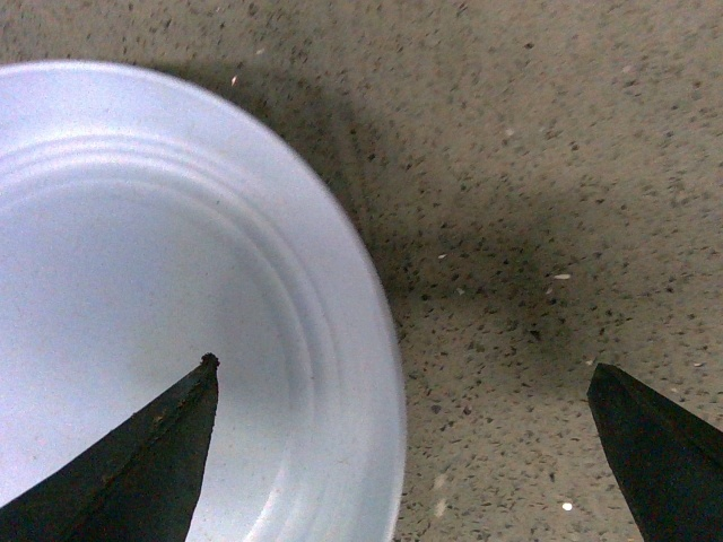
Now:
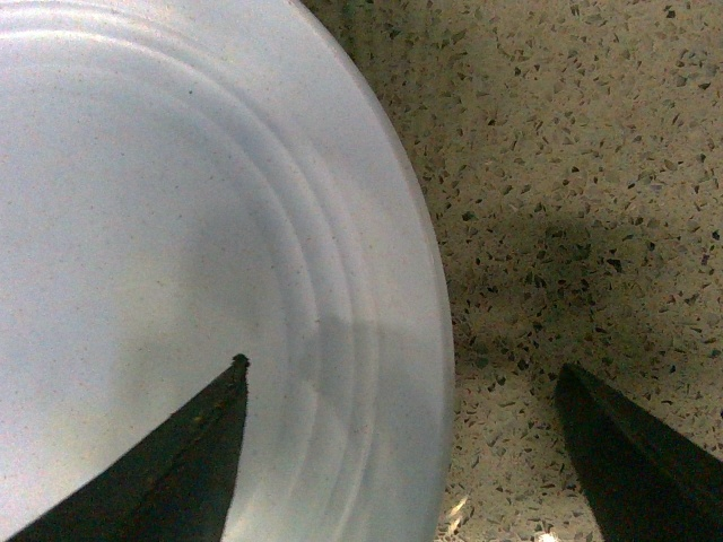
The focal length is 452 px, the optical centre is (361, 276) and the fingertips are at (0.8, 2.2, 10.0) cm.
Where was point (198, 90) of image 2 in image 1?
[223, 201]
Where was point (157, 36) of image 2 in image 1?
[194, 161]
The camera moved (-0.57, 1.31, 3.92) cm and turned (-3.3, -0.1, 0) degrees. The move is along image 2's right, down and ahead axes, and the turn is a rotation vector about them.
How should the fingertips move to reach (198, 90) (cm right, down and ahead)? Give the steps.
In image 1: (223, 201)
Lens distortion: small
Without the rotation = (223, 201) rotated by (3.3, 0.1, 0) degrees = (222, 174)
Shift in y = 174 − 90 = 84 px
Pixels from centre = 174 − 276 = -102 px
Depth = (focal length × move down − pixels from centre × move ahead) / shift = (452 × 1.31 − (-102) × 3.92) / 84 = (592.12 − (-399.84)) / 84 = 991.96 / 84 = 11.8 cm
Right of the camera = (x − centre x) × depth / focal length = (198 − 361) × 11.8 / 452 = -4.3 cm
Down from the camera = (y − centre y) × depth / focal length = (90 − 276) × 11.8 / 452 = -4.9 cm
From the fingertips = (right, down, depth) − fingertips = (-4.3, -4.9, 11.8) − (0.8, 2.2, 10.0) = (-5.1, -7.1, 1.8) cm
Would the fingertips close on that exact spot? no
